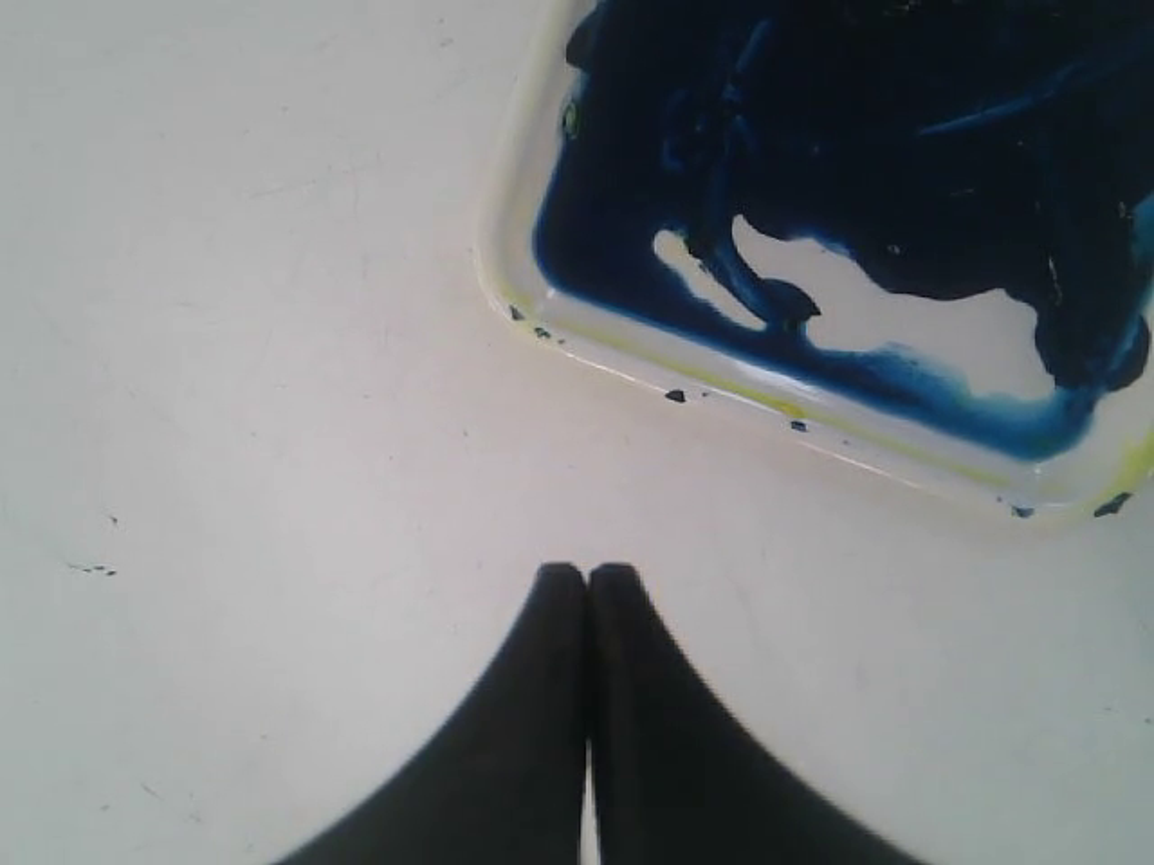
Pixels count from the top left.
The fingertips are 134mm off the tabletop.
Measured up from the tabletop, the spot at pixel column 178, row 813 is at 0mm.
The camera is 249mm above the tabletop.
